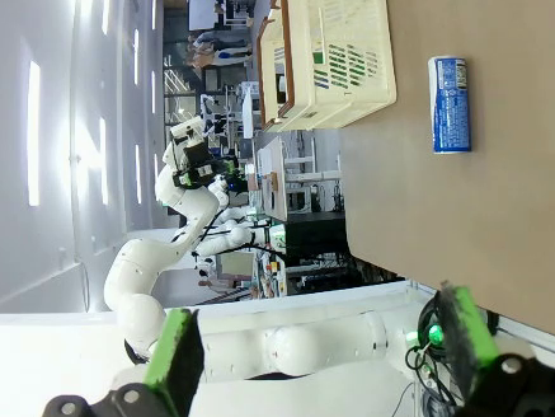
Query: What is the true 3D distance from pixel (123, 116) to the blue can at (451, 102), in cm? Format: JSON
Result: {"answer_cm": 497.4}
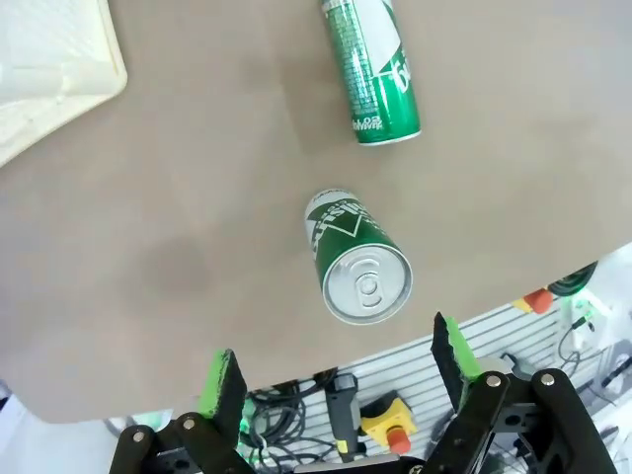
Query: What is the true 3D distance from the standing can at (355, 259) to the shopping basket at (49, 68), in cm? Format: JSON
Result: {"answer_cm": 20.5}
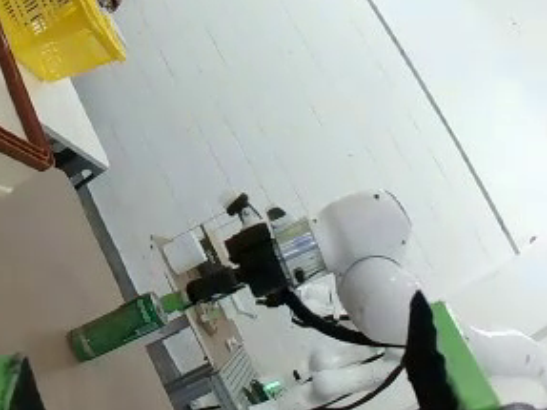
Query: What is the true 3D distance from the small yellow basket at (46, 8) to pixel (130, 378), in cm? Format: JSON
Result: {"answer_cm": 74.8}
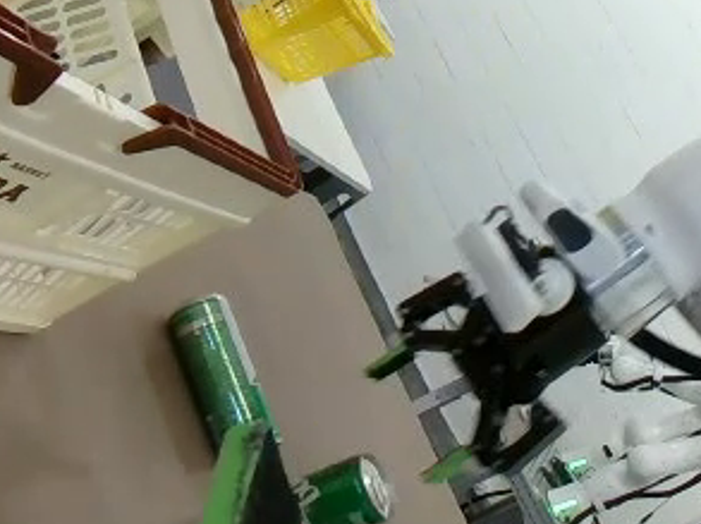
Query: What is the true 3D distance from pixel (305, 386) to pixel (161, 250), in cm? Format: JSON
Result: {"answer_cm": 47.1}
